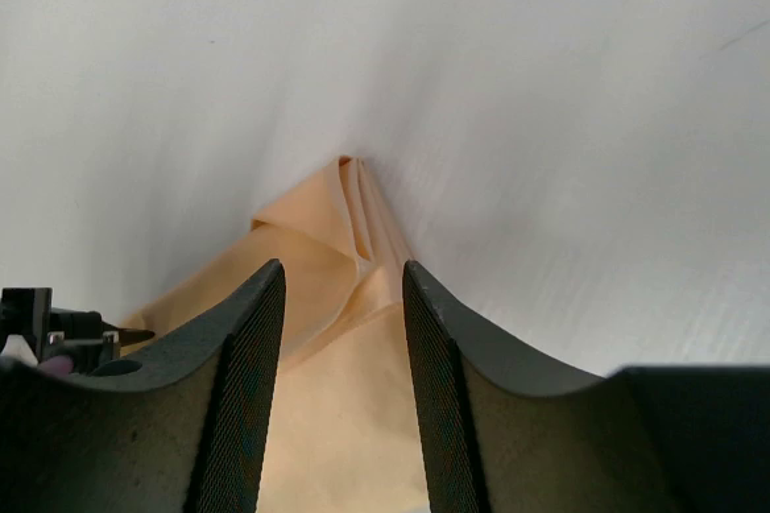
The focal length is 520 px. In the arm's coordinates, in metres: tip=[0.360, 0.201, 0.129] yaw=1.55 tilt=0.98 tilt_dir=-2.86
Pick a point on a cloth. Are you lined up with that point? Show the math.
Cloth: at (343, 451)
Going straight down, the gripper lands at: (436, 254)
Error right in the image ≈ -0.051 m
Error up in the image ≈ -0.104 m
Image right, in the arm's axes = (cos(yaw), sin(yaw)) = (cos(1.55), sin(1.55)) = (0.021, 1.000)
Image up, in the arm's axes = (-sin(yaw), cos(yaw)) = (-1.000, 0.021)
Move = error right * image right + error up * image up = -0.051 * (0.021, 1.000) + (-0.104) * (-1.000, 0.021) = (0.103, -0.053) m
Target = tip + move = (0.360, 0.201) + (0.103, -0.053) = (0.463, 0.148) m
Distance to move = sqrt(0.103^2 + (-0.053)^2) = 0.116 m
Lined up (within 0.02 m)? 0.116 >= 0.02, so no
